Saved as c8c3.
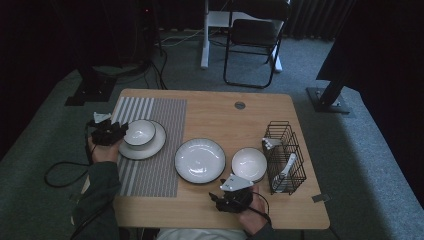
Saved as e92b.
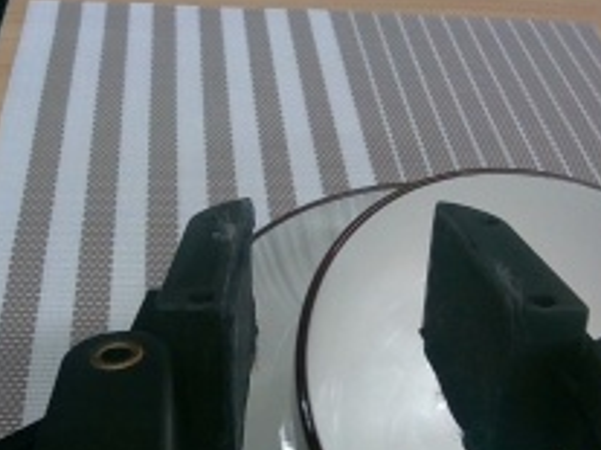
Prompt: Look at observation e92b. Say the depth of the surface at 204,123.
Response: 26.7 cm

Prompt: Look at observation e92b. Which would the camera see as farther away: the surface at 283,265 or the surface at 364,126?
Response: The surface at 364,126

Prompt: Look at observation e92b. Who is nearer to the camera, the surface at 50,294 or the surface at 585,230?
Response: The surface at 585,230

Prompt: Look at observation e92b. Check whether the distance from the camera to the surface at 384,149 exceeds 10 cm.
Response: Yes

